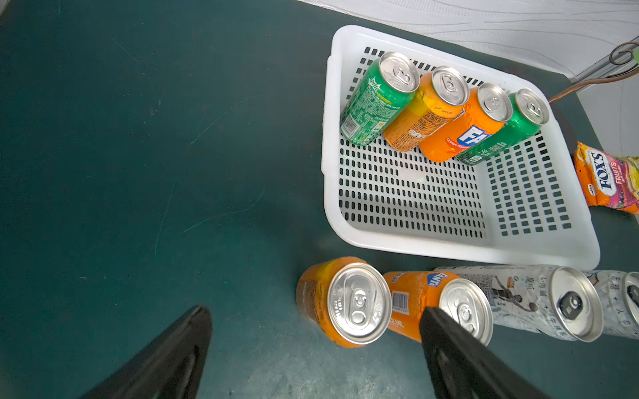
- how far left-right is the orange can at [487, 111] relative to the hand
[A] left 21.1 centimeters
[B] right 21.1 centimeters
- B
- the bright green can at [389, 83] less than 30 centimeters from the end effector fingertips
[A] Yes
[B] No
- A
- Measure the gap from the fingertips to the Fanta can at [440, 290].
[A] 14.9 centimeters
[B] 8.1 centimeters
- A
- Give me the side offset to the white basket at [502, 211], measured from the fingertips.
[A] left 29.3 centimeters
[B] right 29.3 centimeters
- B
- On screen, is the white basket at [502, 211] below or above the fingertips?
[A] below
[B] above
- B
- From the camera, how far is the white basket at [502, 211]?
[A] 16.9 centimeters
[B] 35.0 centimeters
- B
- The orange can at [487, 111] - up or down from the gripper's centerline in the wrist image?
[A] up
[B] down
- A
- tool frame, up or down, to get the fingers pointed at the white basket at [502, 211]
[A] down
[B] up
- A
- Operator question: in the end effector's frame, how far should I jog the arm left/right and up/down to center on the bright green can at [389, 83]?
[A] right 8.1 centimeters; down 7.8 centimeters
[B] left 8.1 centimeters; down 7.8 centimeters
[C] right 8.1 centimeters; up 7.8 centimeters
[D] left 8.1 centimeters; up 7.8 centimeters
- C
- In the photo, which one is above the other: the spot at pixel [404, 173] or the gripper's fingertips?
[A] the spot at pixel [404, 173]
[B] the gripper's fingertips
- A
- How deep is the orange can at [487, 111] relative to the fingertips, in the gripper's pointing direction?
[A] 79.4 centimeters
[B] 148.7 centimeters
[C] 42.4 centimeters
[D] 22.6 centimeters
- D
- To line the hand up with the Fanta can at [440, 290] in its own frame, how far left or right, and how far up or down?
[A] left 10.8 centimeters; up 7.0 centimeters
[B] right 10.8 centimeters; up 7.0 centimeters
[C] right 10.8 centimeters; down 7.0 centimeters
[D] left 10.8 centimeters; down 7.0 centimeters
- C
